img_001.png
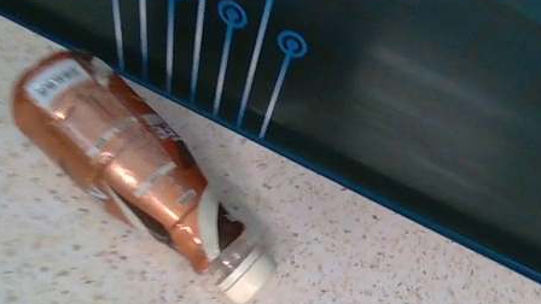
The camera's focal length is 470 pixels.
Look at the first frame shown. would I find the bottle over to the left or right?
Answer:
Left.
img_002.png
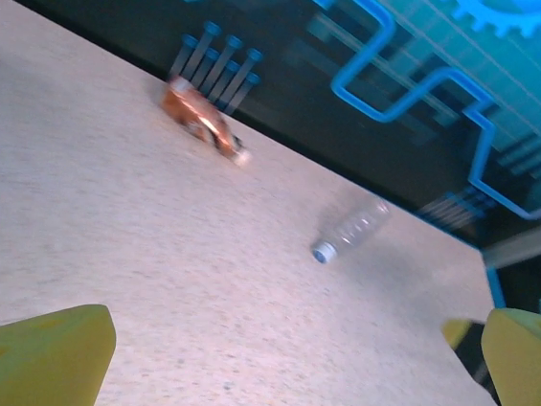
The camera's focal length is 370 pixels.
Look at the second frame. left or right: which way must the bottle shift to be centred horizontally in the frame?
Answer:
Left.
